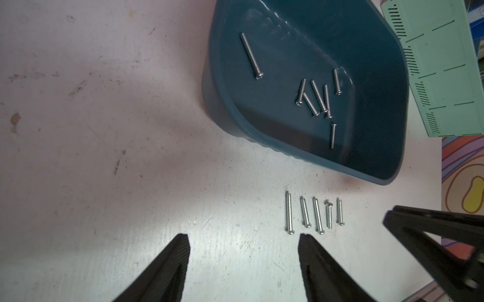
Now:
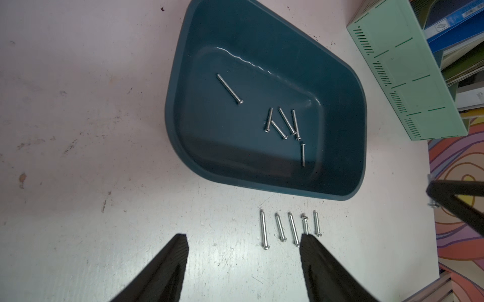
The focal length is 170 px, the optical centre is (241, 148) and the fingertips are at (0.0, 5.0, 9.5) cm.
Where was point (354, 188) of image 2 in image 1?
[393, 173]
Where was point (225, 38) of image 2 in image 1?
out of view
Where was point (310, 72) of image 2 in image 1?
[350, 41]
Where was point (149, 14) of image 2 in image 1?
out of view
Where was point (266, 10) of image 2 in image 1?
out of view
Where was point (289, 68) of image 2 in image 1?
[328, 34]
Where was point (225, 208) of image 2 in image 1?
[251, 185]
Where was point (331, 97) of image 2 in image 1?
[366, 75]
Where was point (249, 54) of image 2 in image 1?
[286, 10]
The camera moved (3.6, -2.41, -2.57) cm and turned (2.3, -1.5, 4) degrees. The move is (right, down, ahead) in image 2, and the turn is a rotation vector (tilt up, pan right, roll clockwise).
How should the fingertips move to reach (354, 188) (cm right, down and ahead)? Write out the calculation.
In image 1: (393, 173)
Lens distortion: small
Without the rotation = (393, 173) rotated by (-2.3, 1.5, -4) degrees = (404, 170)
Shift in x = 404 - 354 = 50 px
Pixels from centre = 404 - 241 = 163 px
Depth = (focal length * move right - pixels from centre * move ahead) / shift = (170 * 3.6 - 163 * (-2.57)) / 50 = (612 - (-418.91)) / 50 = 1030.91 / 50 = 20.6 cm
Right of the camera: about 13.7 cm
Down from the camera: about 4.6 cm
From the fingertips = (right, down, depth) - fingertips = (13.7, 4.6, 20.6) - (0.0, 5.0, 9.5) = (13.7, -0.4, 11.1) cm
If I closed now, would that point be between the fingertips? no
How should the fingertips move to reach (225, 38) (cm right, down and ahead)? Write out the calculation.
In image 1: out of view, so can't triangulate
Estimated depth: about 19.4 cm
Right of the camera: about -1.9 cm
Down from the camera: about -11.9 cm
From the fingertips = (right, down, depth) - fingertips = (-1.9, -11.9, 19.4) - (0.0, 5.0, 9.5) = (-1.9, -16.9, 9.9) cm
If I closed now, would that point be between the fingertips? no
